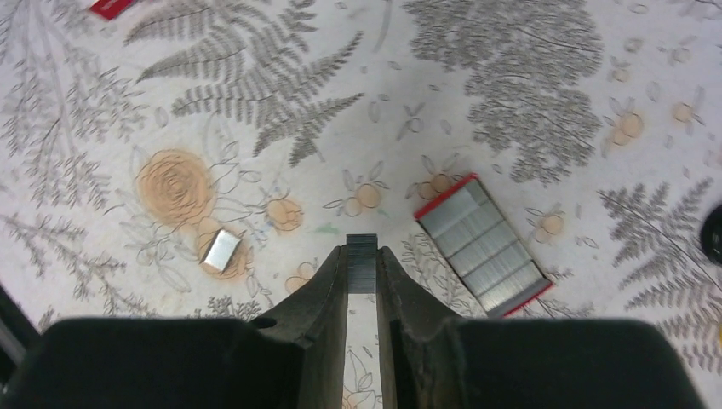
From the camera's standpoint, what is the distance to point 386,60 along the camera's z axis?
0.574ft

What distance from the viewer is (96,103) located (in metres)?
0.182

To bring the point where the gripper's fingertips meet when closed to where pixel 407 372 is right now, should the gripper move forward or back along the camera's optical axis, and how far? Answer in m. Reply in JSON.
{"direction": "back", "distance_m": 0.099}

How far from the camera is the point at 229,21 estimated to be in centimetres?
17.4

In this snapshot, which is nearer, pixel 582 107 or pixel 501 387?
pixel 501 387

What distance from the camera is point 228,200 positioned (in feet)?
0.617

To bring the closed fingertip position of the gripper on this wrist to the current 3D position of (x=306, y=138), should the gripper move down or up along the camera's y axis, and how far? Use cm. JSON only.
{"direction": "up", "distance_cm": 5.3}

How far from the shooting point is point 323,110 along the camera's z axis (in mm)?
180

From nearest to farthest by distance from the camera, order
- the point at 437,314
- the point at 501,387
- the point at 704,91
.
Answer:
1. the point at 501,387
2. the point at 437,314
3. the point at 704,91

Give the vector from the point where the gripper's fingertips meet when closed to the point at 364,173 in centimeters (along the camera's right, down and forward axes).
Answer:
(0.1, -3.6, 3.5)

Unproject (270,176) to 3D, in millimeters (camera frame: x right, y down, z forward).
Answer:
(-47, -16, 186)

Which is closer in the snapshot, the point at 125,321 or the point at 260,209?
the point at 125,321

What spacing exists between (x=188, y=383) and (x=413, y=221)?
16.3 cm

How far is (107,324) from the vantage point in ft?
0.111

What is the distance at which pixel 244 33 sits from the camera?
174 millimetres

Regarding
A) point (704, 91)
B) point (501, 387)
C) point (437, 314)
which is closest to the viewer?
point (501, 387)

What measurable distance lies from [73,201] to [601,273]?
27.8 cm

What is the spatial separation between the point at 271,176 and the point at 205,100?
0.049m

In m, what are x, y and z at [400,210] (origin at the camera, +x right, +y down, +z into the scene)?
(0.018, 0.001, 0.187)

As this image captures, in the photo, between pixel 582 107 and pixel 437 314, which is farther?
pixel 582 107

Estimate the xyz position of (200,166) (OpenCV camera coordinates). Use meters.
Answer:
(-0.083, -0.021, 0.186)

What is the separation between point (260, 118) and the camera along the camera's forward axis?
18.1 centimetres

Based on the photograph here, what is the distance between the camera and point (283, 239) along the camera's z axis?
0.626ft

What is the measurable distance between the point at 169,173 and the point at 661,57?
0.246 meters

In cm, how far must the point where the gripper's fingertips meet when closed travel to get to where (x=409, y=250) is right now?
4.8

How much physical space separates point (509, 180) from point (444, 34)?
0.252 ft

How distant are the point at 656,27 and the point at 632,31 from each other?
1.1 cm
